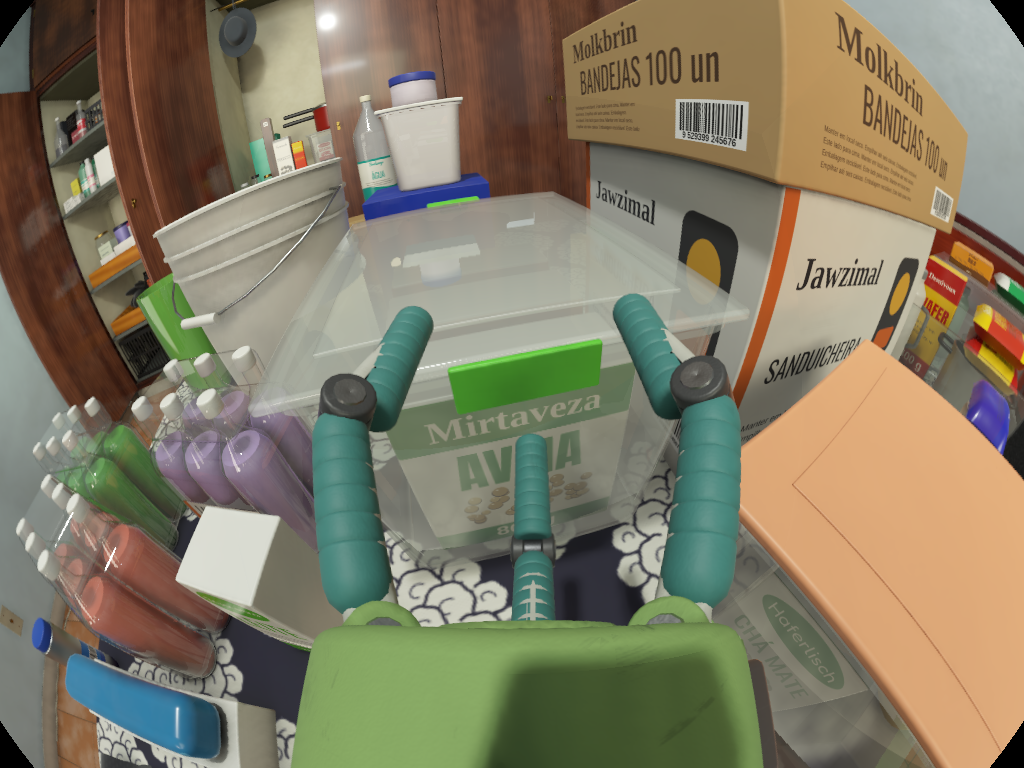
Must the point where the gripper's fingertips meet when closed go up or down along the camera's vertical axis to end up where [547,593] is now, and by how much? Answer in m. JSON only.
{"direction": "down", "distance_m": 0.069}

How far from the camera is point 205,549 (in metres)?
0.161

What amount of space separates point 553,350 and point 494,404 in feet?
0.121

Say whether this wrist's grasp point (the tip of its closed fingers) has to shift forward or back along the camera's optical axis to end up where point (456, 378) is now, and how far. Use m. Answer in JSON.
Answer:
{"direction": "forward", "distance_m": 0.025}

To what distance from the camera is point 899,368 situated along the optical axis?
6.97 inches

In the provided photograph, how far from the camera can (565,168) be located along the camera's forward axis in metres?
1.750

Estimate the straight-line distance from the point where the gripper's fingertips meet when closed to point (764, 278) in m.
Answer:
0.192

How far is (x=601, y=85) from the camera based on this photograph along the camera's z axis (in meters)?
0.293

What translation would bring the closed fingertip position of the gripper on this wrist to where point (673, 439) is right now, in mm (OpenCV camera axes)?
(170, 62, 241)

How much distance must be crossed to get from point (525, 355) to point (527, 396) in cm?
2.3

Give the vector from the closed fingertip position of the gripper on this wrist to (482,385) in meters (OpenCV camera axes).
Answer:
(-0.018, 0.002, 0.031)

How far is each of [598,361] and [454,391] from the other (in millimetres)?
67

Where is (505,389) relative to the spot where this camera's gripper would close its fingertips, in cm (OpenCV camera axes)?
(-0.8, 0.4, 3.5)

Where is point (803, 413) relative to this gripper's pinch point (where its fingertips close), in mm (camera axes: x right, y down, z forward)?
(156, 18, 30)

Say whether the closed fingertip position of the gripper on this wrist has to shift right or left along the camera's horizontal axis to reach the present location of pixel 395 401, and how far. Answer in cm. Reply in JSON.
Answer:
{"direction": "left", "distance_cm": 3.4}

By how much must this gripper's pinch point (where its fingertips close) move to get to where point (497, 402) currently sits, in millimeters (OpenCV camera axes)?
(-12, 10, 39)

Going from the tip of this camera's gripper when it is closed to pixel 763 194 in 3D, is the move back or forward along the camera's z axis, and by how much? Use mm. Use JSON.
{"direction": "forward", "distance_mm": 48}

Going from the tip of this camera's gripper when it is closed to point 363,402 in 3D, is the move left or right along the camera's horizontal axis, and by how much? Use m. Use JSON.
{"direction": "left", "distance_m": 0.039}

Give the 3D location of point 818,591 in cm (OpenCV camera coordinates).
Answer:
(11.6, 7.9, 9.0)

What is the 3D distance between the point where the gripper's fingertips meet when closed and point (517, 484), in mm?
43
